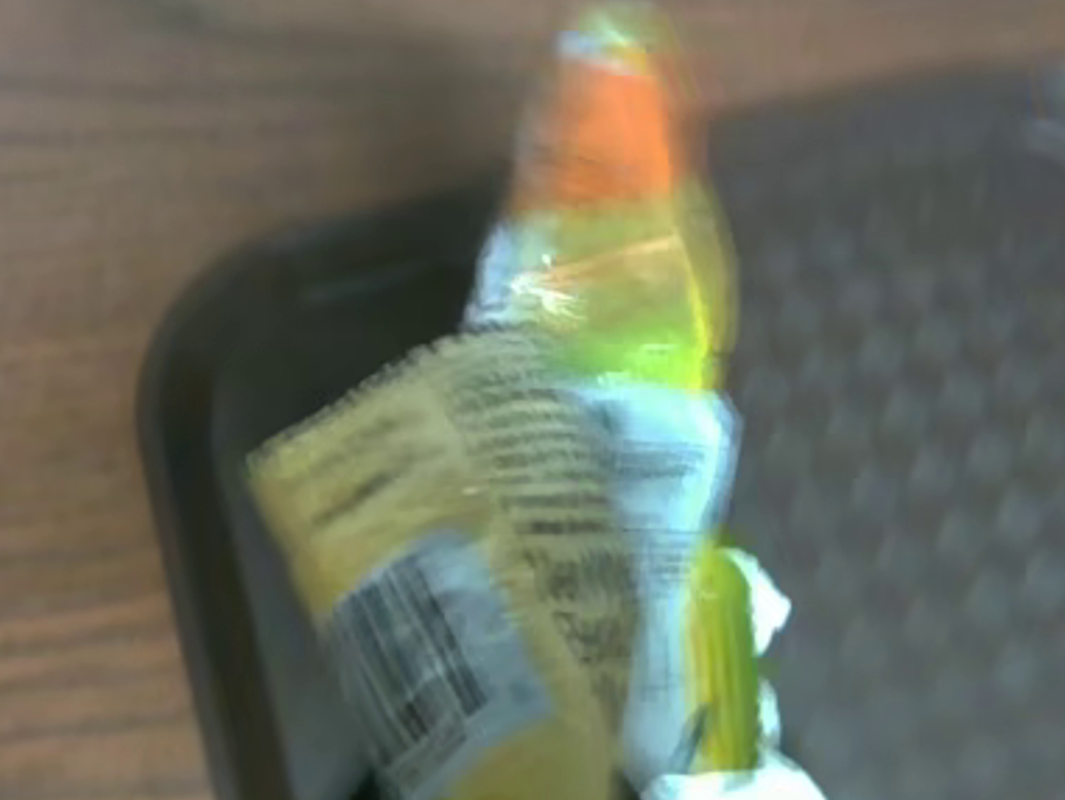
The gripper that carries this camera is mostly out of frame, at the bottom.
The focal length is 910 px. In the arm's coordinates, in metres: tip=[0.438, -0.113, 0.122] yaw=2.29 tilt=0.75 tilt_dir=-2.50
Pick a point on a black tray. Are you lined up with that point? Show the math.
Black tray: pixel (1058, 504)
Spot straight below the gripper: (486, 766)
Error right in the image ~ 0.165 m
Error up in the image ~ 0.062 m
Image right, in the arm's axes = (cos(yaw), sin(yaw)) = (cos(2.29), sin(2.29)) = (-0.659, 0.752)
Image up, in the arm's axes = (-sin(yaw), cos(yaw)) = (-0.752, -0.659)
Move = error right * image right + error up * image up = 0.165 * (-0.659, 0.752) + 0.062 * (-0.752, -0.659) = (-0.155, 0.083) m
Target = tip + move = (0.438, -0.113) + (-0.155, 0.083) = (0.283, -0.030) m
Distance to move = sqrt((-0.155)**2 + 0.083**2) = 0.176 m
Lined up (within 0.02 m)? 0.176 >= 0.02, so no
